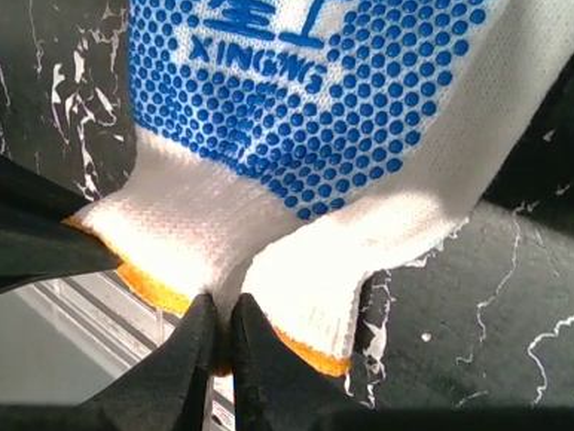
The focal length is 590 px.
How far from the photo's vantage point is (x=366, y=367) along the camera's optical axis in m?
0.22

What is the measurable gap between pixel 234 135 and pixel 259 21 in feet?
0.10

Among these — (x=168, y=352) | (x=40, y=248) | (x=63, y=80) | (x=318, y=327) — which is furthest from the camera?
(x=63, y=80)

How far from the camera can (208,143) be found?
0.16 metres

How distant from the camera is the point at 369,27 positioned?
0.14m

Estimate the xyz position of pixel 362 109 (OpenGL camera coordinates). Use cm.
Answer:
(1.8, 2.6, -14.8)

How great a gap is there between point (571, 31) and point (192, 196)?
98mm

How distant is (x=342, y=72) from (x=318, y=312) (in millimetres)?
91

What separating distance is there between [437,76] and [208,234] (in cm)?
6.8

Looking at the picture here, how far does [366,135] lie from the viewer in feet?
0.49

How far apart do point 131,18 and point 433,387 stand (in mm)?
153

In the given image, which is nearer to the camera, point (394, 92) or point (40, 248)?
point (394, 92)

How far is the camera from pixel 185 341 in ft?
0.35

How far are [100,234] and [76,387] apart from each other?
25.0 centimetres

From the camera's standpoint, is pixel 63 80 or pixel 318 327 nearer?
pixel 318 327

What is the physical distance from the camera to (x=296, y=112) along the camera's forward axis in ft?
0.49

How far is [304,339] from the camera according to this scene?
0.21 meters

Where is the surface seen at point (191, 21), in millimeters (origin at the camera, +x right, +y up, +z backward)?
(-26, 52, -157)

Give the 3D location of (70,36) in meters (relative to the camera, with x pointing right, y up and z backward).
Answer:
(-0.094, 0.078, -0.247)

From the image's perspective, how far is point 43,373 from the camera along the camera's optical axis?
408 mm

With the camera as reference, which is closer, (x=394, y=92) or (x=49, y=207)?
(x=394, y=92)

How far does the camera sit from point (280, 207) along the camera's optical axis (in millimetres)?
150

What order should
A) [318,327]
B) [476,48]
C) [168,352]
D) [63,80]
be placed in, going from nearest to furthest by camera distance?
[168,352] < [476,48] < [318,327] < [63,80]
